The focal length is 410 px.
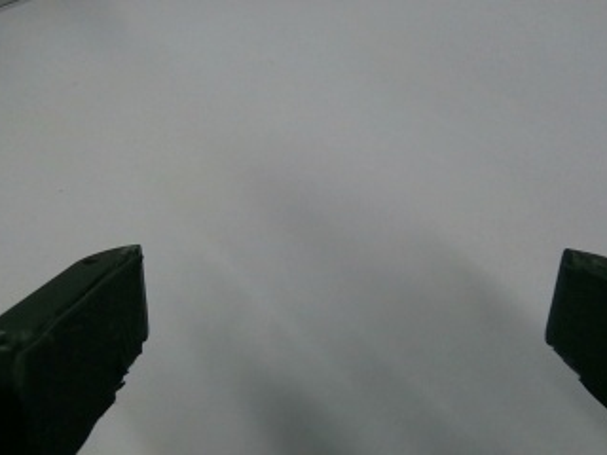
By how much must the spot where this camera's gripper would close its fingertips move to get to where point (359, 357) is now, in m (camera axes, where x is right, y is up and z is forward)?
(0.009, -0.036, 0.022)

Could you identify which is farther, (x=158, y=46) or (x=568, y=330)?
(x=158, y=46)

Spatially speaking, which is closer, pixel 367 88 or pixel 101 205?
pixel 101 205

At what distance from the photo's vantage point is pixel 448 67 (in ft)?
0.729

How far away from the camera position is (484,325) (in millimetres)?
140

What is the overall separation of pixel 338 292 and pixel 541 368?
70 millimetres

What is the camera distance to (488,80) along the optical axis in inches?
8.49

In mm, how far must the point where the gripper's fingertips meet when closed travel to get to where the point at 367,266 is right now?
44

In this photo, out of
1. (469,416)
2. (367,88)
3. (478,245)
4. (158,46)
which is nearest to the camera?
(469,416)

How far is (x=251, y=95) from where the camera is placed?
0.209 m

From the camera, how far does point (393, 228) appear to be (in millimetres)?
163

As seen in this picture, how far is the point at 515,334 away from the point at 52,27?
0.293m

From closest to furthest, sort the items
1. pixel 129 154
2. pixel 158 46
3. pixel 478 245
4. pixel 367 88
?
1. pixel 478 245
2. pixel 129 154
3. pixel 367 88
4. pixel 158 46

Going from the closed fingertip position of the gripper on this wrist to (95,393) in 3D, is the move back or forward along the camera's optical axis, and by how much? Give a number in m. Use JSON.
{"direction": "back", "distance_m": 0.043}

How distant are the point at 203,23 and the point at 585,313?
247 millimetres

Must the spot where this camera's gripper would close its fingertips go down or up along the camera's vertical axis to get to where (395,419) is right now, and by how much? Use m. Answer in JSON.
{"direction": "down", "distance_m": 0.051}

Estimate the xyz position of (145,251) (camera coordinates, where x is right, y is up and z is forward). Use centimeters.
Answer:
(-6.1, -0.9, 15.8)

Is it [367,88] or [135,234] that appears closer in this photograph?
[135,234]

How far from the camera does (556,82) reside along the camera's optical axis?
0.704 ft

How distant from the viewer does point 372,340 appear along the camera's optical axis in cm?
13.8

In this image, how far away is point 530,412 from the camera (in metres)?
0.124

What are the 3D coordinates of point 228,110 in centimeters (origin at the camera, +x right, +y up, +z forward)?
(-3.7, 5.7, 20.3)

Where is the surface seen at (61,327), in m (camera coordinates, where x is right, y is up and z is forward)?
(-0.036, -0.015, 0.061)

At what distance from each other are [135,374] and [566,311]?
0.122m

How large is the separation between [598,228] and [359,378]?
11.5cm

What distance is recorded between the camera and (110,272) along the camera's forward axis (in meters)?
0.076

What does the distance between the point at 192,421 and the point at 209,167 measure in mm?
103
